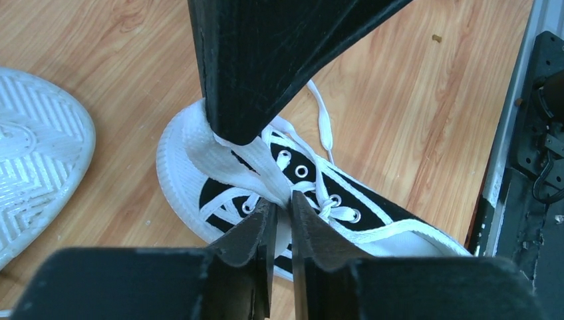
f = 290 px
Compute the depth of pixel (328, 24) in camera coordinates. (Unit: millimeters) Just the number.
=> 66
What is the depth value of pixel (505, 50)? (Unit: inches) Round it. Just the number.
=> 14
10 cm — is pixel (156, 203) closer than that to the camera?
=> No.
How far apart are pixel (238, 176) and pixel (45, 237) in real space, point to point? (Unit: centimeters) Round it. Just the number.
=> 18
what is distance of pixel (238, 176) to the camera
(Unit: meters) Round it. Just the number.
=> 0.10
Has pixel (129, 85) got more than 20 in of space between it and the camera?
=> No.
